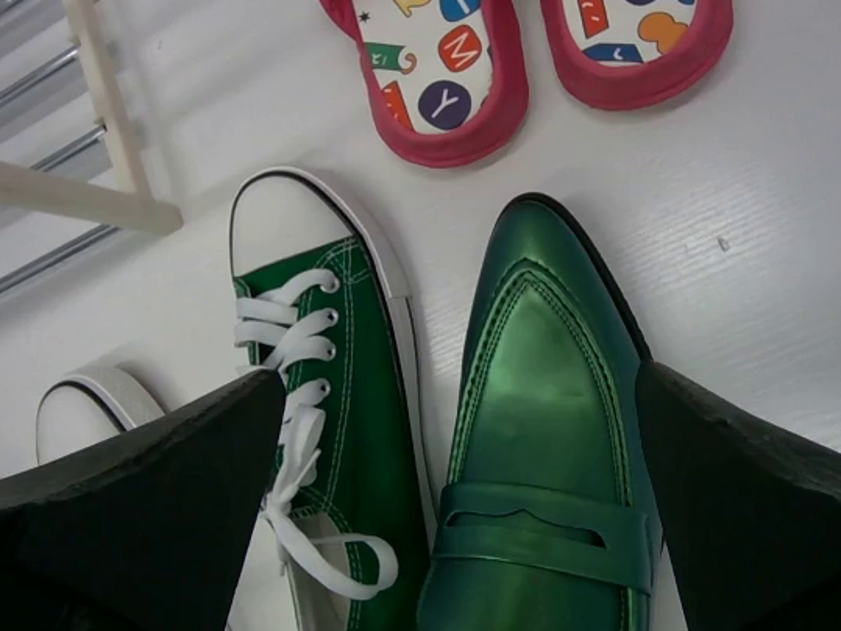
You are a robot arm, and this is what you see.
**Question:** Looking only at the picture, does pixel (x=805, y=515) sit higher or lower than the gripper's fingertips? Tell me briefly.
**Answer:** In the picture, pixel (x=805, y=515) appears lower than the gripper's fingertips.

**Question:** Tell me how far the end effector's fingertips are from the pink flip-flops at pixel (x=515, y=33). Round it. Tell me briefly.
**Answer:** I'd put it at 9 inches.

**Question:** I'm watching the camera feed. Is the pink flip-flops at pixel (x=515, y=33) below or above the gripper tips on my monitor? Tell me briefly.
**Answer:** The pink flip-flops at pixel (x=515, y=33) appears above the gripper tips in the image.

